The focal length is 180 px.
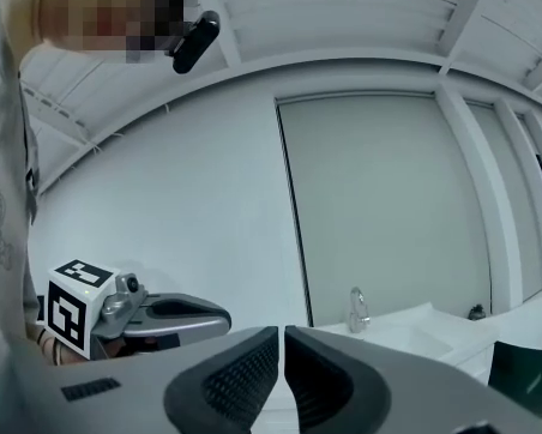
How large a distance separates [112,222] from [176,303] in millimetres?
1773

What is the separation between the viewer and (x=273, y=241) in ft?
3.410

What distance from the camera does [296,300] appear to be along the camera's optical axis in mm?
930

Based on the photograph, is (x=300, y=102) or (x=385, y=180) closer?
(x=385, y=180)

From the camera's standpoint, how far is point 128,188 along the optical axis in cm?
140.1

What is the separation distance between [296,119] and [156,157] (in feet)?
3.970

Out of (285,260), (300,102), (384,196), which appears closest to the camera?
(285,260)

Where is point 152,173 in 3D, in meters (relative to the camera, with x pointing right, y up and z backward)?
(-0.979, 0.382, -1.372)

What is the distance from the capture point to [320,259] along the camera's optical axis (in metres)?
1.101

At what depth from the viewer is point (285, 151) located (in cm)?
133.8

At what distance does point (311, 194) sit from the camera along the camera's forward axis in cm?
122.1

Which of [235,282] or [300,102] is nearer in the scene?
[235,282]

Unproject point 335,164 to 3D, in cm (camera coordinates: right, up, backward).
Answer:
(45.5, 38.1, -125.0)

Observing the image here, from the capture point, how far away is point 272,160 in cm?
117.8

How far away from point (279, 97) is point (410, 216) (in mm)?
1389

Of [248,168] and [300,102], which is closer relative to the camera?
[248,168]

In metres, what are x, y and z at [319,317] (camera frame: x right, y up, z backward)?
(0.305, -0.625, -1.008)

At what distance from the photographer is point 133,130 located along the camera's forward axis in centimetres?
160.6

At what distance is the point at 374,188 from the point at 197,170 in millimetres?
1264

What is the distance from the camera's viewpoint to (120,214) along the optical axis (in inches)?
53.41

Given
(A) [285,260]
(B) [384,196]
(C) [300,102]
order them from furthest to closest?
(C) [300,102]
(B) [384,196]
(A) [285,260]

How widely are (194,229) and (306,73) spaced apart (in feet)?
4.908

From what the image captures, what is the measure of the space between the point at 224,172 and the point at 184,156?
1.369ft
